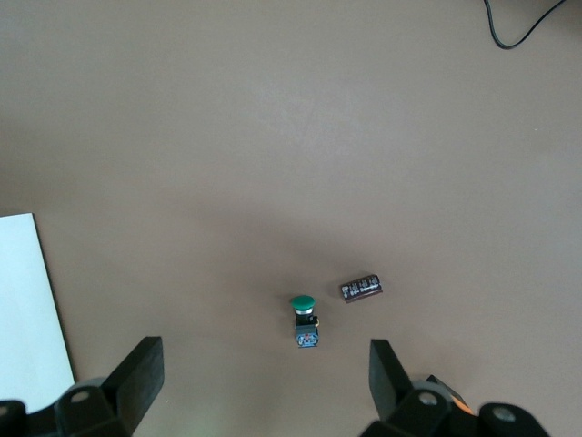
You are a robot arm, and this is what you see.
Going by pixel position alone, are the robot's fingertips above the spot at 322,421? Yes
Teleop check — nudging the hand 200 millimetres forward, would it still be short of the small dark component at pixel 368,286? Yes
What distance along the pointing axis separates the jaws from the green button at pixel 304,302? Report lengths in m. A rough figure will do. 0.39 metres
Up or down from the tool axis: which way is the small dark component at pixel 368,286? Down
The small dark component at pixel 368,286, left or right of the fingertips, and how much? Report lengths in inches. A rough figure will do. Right by 5 inches
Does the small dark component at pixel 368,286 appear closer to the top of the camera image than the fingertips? Yes
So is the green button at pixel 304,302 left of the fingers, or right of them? Right
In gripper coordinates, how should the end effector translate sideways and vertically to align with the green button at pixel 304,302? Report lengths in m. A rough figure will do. Right by 0.03 metres / down by 0.12 metres
